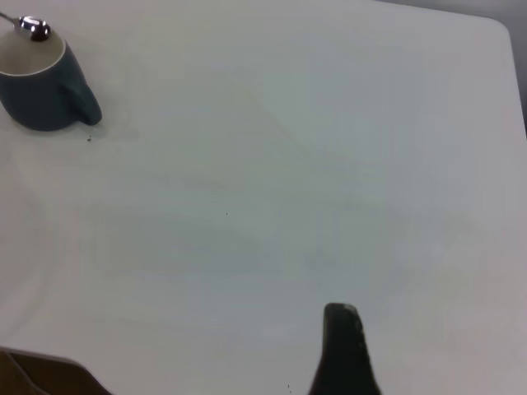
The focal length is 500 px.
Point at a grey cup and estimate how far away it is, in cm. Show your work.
Location: (36, 95)
Endpoints: (51, 36), (51, 129)
Apparent size = 129 − 36 = 93 px
Actual size ≈ 10.1 cm
Depth = focal length × actual size ÷ apparent size = 500 × 10.1 ÷ 93 = 54.3 cm
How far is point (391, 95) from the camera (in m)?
0.640
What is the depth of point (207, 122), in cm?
60.3
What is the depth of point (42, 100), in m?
0.537
